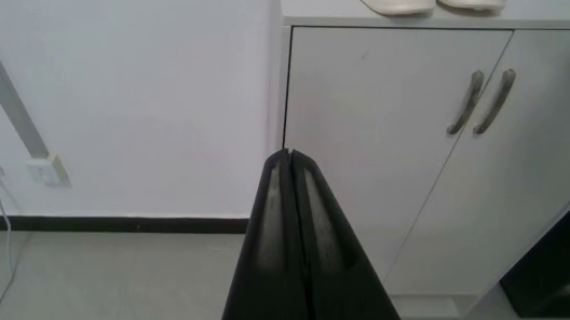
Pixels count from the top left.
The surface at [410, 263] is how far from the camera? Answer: Looks like 646mm.
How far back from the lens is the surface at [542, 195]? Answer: It's roughly 539mm from the lens.
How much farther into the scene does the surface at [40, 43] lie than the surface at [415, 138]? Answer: It's 133mm deeper.
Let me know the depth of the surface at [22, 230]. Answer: That's 867mm.
